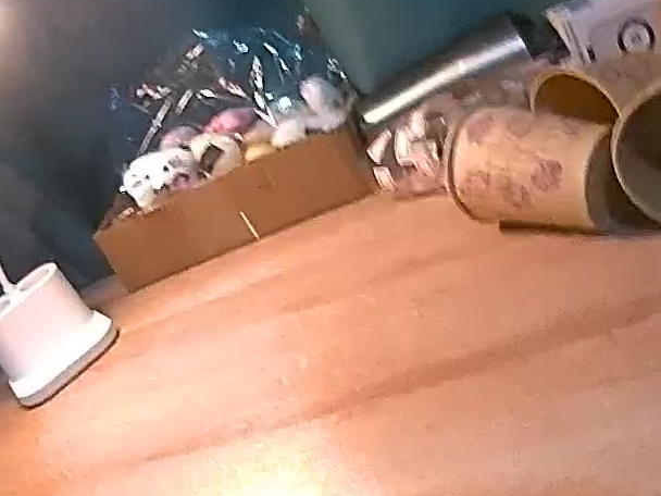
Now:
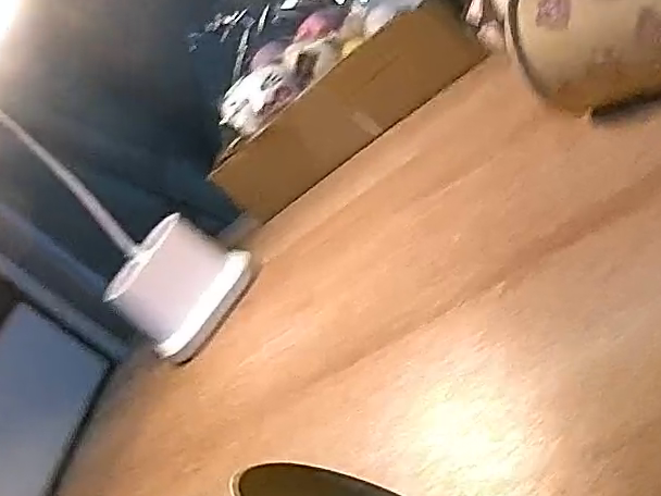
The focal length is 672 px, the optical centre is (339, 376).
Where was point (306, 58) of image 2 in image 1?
[212, 151]
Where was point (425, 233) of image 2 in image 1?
[278, 349]
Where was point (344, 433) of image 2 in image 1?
out of view
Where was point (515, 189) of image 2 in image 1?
[366, 331]
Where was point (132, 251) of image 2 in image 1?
[6, 288]
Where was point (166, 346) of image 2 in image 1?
[18, 386]
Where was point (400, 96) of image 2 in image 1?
[286, 210]
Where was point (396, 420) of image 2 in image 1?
out of view
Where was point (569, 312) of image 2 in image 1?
[387, 454]
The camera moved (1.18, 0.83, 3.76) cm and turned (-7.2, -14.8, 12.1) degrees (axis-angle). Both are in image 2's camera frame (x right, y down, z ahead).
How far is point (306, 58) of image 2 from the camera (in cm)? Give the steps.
Same point in image 1: (212, 151)
Lens distortion: too large to triangulate
Estimated depth ≈ 48.5 cm
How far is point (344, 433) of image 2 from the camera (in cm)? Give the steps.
Same point in image 1: out of view, so can't triangulate
Estimated depth ≈ 29.1 cm
